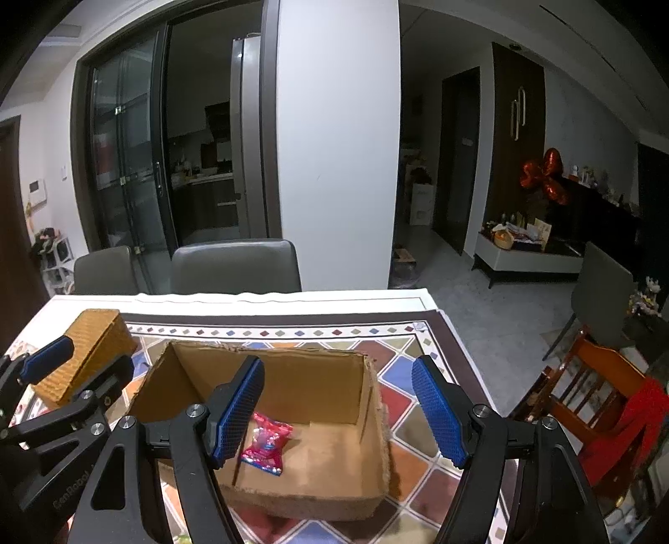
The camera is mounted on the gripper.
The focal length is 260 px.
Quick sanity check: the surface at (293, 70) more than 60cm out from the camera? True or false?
true
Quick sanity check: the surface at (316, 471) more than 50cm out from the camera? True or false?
false
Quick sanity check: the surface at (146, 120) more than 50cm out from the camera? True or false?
true
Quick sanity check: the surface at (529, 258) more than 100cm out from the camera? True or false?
true
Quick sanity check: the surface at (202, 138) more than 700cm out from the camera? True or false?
false
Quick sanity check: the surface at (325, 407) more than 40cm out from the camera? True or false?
false
